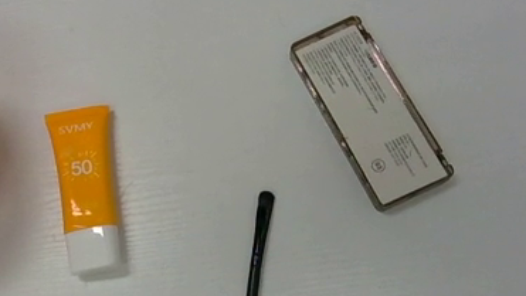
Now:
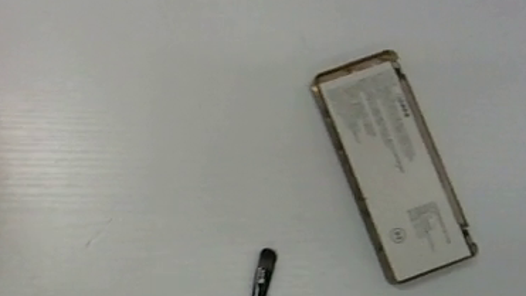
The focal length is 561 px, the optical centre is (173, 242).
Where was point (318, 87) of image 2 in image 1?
[294, 53]
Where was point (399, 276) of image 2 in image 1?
[383, 201]
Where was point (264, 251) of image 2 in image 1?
[262, 194]
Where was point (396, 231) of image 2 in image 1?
[376, 162]
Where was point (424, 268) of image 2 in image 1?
[406, 191]
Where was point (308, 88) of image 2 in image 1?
[288, 56]
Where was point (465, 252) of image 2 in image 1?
[442, 173]
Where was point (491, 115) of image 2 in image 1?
[454, 58]
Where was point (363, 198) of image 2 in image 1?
[344, 139]
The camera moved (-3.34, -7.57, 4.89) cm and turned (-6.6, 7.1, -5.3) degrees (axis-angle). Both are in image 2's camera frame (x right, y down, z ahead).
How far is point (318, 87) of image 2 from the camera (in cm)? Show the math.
Same point in image 1: (294, 53)
Lens distortion: small
Corrected for the turn = (294, 53) rotated by (6.6, -7.1, 5.3) degrees = (247, -8)
Shift in y = -8 − 87 = -95 px
Pixels from centre = -8 − 242 = -250 px
Depth = (focal length × move down − pixels from centre × move ahead) ÷ shift = (561 × (-7.57) − (-250) × 4.89) ÷ (-95) = (-4246.77 − (-1222.5)) ÷ (-95) = -3024.27 ÷ (-95) = 31.8 cm
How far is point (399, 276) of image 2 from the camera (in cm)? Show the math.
Same point in image 1: (383, 201)
Lens distortion: small
Corrected for the turn = (383, 201) rotated by (6.6, -7.1, 5.3) degrees = (315, 154)
Shift in y = 154 − 276 = -122 px
Pixels from centre = 154 − 242 = -88 px
Depth = (focal length × move down − pixels from centre × move ahead) ÷ shift = (561 × (-7.57) − (-88) × 4.89) ÷ (-122) = (-4246.77 − (-430.32)) ÷ (-122) = -3816.45 ÷ (-122) = 31.3 cm
